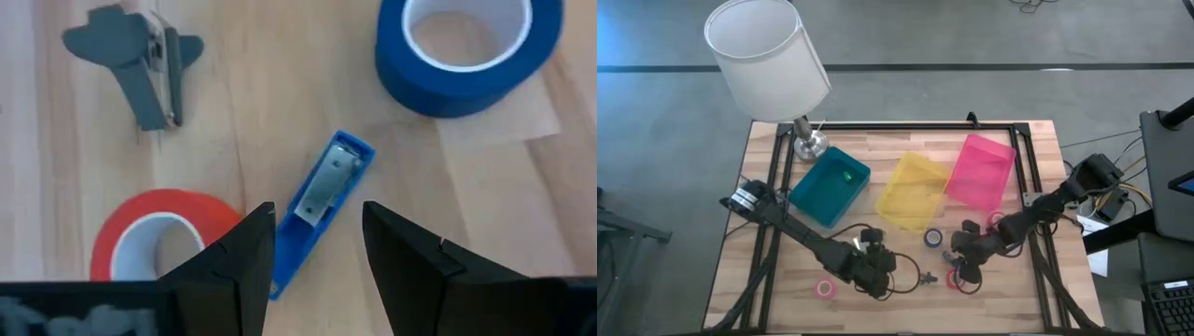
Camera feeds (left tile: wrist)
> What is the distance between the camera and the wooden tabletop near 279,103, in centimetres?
About 14.3 cm.
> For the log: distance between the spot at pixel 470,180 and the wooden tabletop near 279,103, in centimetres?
Straight line: 8.8 cm.
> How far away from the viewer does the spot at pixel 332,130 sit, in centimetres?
Roughly 13.6 cm.
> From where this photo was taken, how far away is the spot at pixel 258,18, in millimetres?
About 152 mm.
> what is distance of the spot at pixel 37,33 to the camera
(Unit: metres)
It's 0.183 m away.
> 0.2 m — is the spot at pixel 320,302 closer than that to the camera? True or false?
True
